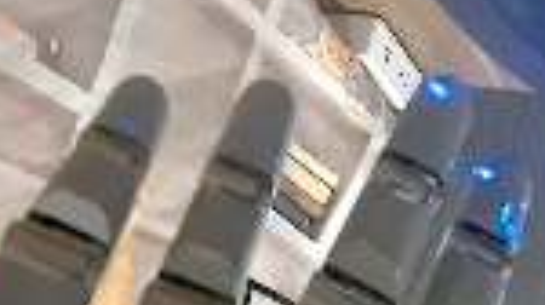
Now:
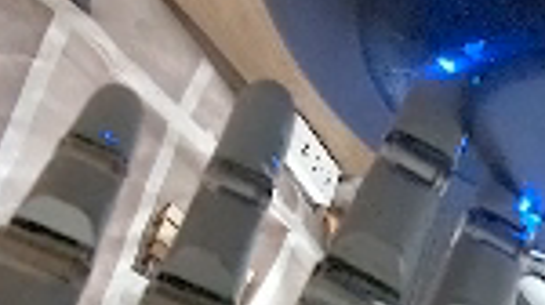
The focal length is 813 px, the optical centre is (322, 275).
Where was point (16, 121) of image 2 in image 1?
[117, 36]
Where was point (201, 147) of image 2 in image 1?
[287, 55]
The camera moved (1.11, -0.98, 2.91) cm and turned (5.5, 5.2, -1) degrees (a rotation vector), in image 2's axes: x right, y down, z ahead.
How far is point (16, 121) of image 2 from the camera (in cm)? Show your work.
In image 1: (117, 36)
Lens distortion: small, but non-square pixels can throw off triangulation
Depth ≈ 60.8 cm
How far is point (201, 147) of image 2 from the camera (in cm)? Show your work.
In image 1: (287, 55)
Lens distortion: small, but non-square pixels can throw off triangulation
Depth ≈ 79.8 cm
